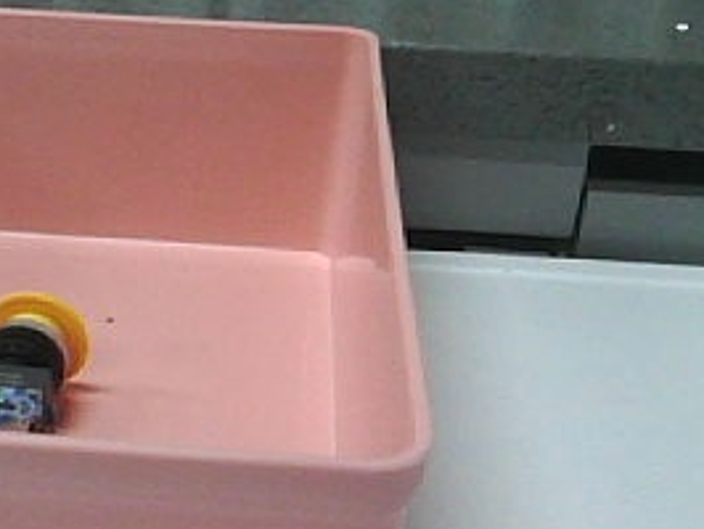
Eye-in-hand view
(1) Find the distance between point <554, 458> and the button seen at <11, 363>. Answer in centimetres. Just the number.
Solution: 18.8
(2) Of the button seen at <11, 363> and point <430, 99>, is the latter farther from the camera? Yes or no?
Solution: Yes.
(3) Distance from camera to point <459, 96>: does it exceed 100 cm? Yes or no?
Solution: No.
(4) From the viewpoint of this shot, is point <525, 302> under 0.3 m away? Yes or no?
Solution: No.
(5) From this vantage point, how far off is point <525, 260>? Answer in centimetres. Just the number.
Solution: 59.8
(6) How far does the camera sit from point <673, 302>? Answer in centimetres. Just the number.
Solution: 57.2
